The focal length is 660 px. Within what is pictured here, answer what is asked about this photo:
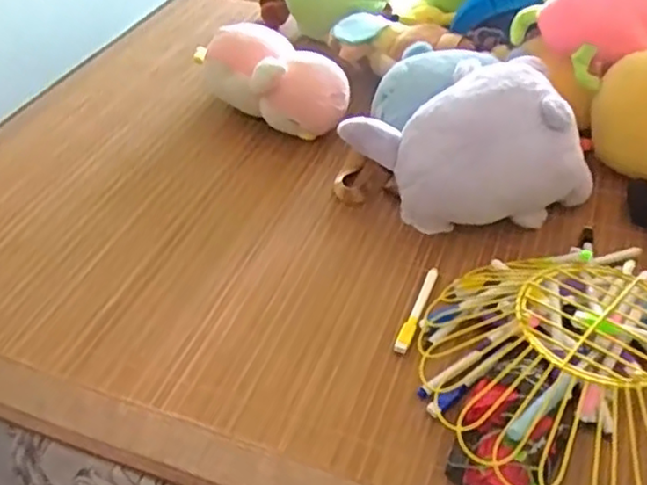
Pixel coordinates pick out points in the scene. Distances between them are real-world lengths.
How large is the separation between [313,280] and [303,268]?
0.075ft

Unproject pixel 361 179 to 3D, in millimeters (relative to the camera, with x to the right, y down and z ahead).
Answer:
(47, -77, 799)

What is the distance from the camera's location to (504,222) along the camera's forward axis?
0.749 m

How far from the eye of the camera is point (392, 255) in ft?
2.358

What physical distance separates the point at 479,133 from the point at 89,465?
48.9 cm

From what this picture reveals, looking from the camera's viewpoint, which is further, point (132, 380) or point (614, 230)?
point (614, 230)

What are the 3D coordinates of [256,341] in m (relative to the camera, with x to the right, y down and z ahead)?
(-0.065, 0.095, 0.633)

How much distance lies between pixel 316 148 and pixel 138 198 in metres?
0.242

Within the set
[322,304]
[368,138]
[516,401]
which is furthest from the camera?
[368,138]

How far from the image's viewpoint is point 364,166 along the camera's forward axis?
0.836m

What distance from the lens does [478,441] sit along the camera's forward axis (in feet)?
1.710

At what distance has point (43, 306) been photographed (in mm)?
688

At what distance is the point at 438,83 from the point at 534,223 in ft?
0.671

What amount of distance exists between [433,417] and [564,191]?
0.299 meters

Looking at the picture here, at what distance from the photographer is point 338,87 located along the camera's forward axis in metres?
0.850

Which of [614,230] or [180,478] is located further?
[614,230]

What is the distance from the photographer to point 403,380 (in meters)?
0.592

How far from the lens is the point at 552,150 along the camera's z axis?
67.8cm

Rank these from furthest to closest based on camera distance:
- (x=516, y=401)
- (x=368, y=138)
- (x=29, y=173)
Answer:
(x=29, y=173)
(x=368, y=138)
(x=516, y=401)

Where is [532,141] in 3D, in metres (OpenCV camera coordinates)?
(0.215, -0.104, 0.675)

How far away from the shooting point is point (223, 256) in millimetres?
728

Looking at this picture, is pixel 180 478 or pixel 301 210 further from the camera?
pixel 301 210

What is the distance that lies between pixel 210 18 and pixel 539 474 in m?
0.958
